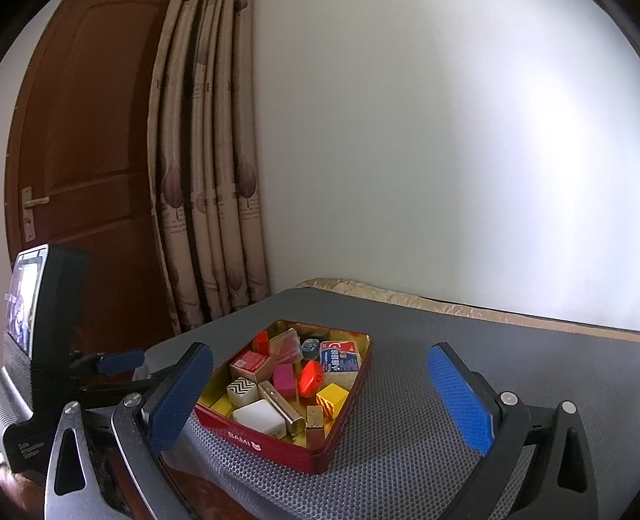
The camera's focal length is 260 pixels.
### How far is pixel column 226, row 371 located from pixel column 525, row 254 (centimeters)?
66.7 centimeters

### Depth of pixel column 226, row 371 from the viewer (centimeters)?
30.9 centimeters.

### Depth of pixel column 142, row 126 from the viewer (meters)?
Approximately 0.706 meters.

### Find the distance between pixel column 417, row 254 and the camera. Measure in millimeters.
I'd say 653 millimeters.

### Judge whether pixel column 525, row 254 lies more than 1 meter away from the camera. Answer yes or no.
no

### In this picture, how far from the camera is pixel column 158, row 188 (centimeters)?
Approximately 68.4 centimeters.

